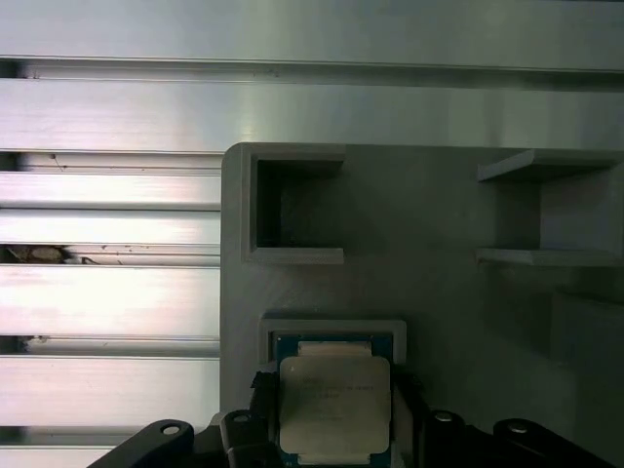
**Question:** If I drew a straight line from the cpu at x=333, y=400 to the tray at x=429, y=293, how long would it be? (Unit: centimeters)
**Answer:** Just about 5.8cm.

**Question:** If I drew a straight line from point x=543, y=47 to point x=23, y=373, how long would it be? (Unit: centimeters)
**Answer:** Just about 26.7cm.

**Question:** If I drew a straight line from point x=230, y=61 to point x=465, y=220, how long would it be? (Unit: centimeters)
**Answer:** Just about 12.0cm.

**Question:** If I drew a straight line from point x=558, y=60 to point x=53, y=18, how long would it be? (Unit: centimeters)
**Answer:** Just about 21.8cm.

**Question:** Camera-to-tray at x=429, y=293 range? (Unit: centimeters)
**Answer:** It's 16.1cm away.

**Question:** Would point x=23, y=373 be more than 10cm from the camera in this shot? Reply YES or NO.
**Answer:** YES

